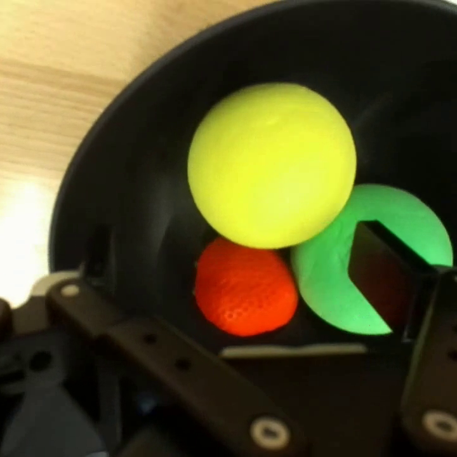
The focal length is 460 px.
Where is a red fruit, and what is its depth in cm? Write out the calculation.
Pixel: (244, 289)
Endpoints: (195, 278), (298, 304)
Size in the image = sqrt((298 - 195)**2 + (304 - 278)**2) = 106 px
Actual size ~ 4.4 cm
Depth = focal length * actual size / size in the image = 460 * 4.4 / 106 = 19.1 cm
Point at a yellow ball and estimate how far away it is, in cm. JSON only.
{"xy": [271, 165], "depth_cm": 14.5}
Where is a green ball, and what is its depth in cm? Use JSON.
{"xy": [325, 263], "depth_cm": 17.8}
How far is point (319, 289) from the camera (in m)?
0.182
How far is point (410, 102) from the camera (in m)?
0.172
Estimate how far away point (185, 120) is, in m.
0.174
